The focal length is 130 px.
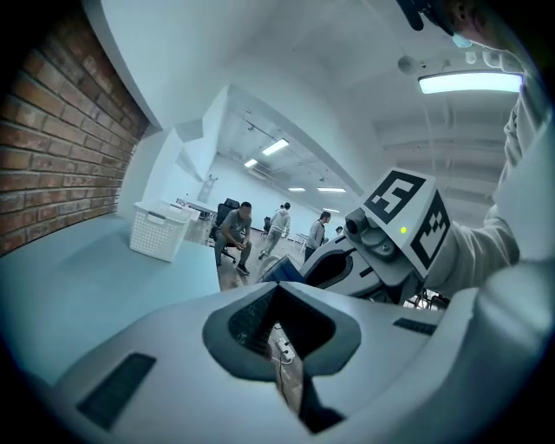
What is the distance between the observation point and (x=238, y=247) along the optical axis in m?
1.918

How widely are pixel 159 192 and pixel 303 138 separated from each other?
5.362 ft

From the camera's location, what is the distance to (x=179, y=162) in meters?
1.718

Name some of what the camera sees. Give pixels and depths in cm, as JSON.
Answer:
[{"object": "basket", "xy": [160, 231], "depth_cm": 45.4}]

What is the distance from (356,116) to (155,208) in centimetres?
285.8

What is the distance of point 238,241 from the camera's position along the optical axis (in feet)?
7.195

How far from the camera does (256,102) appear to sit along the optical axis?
106.0cm

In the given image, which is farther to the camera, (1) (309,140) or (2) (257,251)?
(2) (257,251)

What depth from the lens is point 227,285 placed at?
66.35 inches

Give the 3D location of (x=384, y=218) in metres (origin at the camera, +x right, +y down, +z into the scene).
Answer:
(0.099, -0.001, 0.100)

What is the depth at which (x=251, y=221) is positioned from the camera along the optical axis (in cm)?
226.1

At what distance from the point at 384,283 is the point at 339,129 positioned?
2.126 meters

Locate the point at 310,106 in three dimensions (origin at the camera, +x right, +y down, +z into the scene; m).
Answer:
(0.415, -1.355, 1.259)

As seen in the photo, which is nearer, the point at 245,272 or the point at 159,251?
the point at 159,251

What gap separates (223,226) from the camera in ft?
6.635

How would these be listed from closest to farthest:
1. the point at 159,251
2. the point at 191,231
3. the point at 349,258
the point at 349,258
the point at 159,251
the point at 191,231

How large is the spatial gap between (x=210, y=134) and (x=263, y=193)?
360.4 centimetres

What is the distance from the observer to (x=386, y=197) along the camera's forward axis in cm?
10.7
